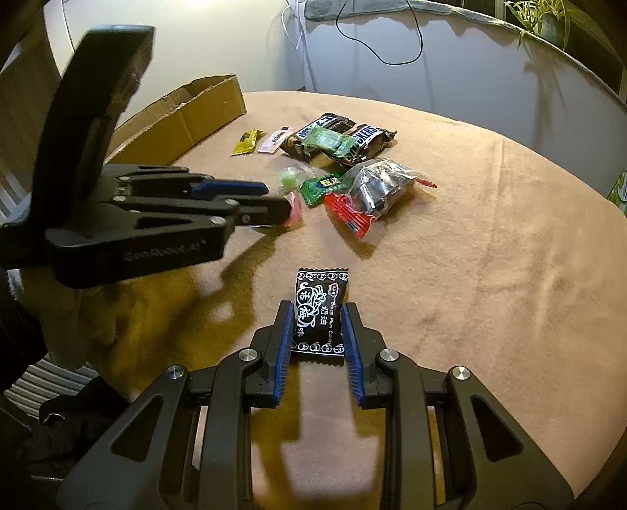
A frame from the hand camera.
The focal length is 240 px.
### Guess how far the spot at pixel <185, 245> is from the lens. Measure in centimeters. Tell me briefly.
Looks like 8.7 cm.

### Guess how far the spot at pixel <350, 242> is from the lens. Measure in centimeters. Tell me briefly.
Looks like 15.8 cm.

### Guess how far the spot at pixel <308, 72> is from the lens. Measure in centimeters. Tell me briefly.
Looks like 65.4 cm.

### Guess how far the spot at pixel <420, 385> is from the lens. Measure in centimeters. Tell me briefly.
Looks like 6.0 cm.

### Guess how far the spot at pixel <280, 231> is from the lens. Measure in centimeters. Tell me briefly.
Looks like 17.0 cm.

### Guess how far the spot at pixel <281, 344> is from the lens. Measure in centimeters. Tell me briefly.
Looks like 8.5 cm.

